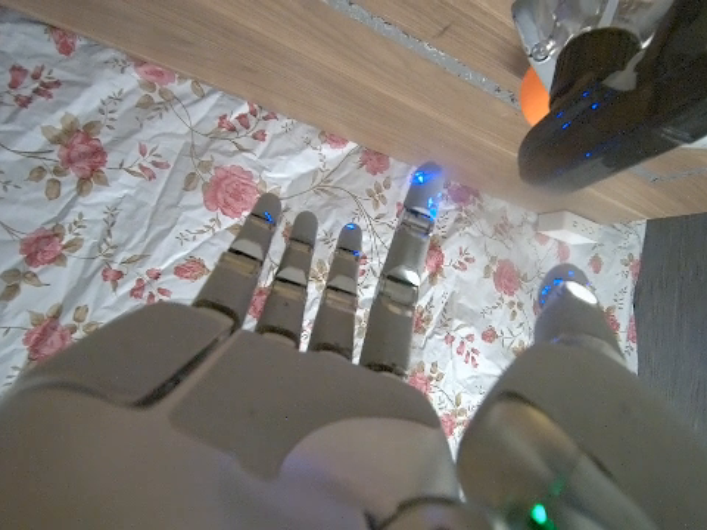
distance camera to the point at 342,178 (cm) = 61.1
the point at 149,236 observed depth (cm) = 49.6
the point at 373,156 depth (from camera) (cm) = 63.6
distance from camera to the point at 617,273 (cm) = 82.0
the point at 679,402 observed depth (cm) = 130.8
